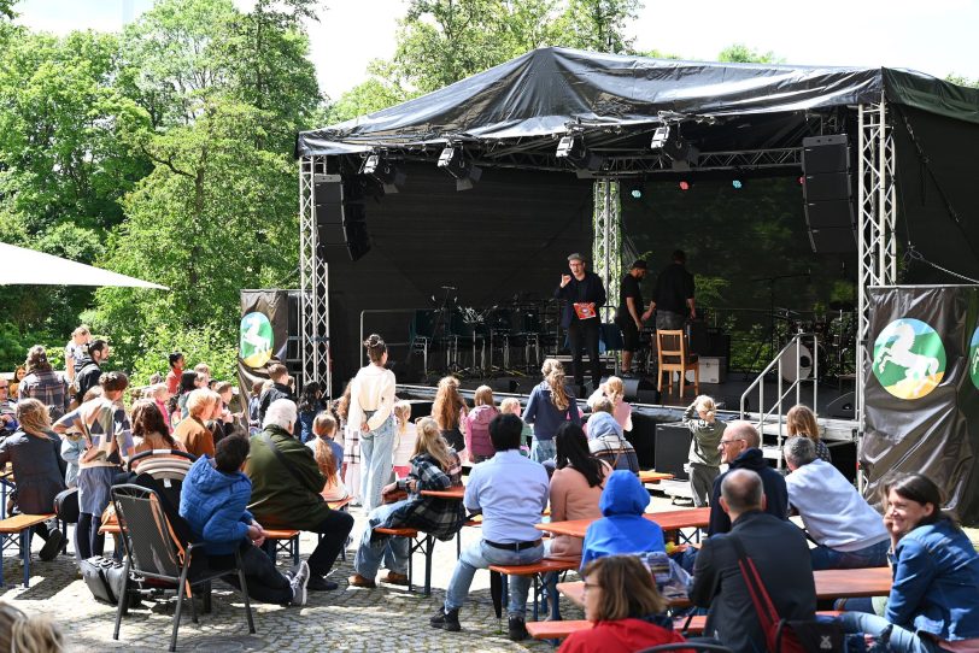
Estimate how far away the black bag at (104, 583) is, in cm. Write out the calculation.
Edge pixels: (102, 556), (102, 602)
Actual size ≈ 25.9 cm
Apparent size = 602 − 556 = 46 px
Focal length ≈ 1190 px
Depth = focal length × actual size / apparent size = 1190 × 25.9 / 46 = 670.0 cm
